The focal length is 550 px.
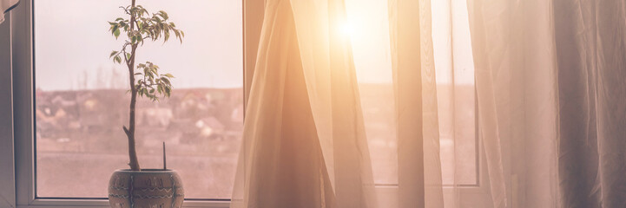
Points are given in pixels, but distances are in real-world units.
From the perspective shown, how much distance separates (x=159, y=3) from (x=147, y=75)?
0.94ft

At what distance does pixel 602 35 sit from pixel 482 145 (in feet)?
1.26

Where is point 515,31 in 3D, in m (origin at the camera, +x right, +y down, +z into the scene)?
(0.49, -0.17, 1.33)

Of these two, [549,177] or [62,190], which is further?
[62,190]

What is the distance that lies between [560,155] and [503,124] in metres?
0.15

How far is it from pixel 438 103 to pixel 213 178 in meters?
0.74

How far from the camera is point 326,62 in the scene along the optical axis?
4.36 feet

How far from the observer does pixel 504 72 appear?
1312mm

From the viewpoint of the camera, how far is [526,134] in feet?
4.35

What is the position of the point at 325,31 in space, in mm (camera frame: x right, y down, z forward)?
(29, -176, 1344)

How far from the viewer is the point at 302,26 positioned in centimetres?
134

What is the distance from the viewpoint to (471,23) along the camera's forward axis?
1313mm

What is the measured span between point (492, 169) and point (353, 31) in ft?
1.54

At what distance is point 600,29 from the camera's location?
131 centimetres

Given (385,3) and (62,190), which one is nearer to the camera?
(385,3)

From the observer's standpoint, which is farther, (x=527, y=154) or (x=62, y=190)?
(x=62, y=190)

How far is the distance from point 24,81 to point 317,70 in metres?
0.95

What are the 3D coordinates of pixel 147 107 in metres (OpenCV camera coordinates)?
(-0.51, 0.01, 1.70)

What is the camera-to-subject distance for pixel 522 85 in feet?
4.33

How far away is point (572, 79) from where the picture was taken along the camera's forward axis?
1.31 m

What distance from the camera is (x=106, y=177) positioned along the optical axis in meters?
1.70
